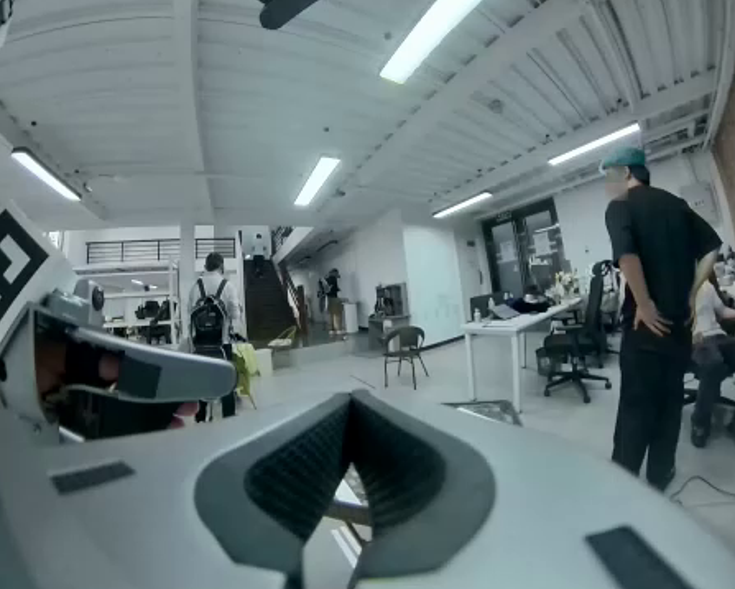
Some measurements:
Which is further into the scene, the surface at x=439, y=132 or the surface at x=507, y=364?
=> the surface at x=507, y=364
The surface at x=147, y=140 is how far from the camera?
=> 5.6 feet
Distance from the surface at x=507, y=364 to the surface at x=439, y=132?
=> 10.3 feet
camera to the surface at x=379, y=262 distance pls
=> 17.5 feet
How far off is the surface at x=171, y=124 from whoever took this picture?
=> 5.3 feet
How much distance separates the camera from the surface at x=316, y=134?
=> 7.6 feet
